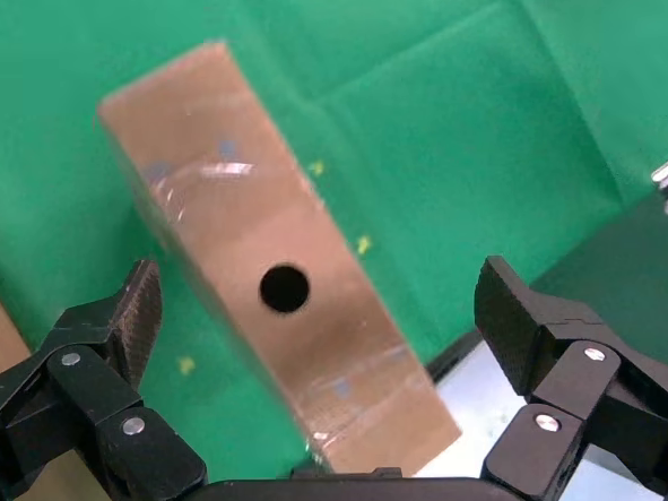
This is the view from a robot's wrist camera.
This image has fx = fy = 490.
Question: Between the point at <285, 5> and the point at <605, 70>, which is at greater depth?
Answer: the point at <605, 70>

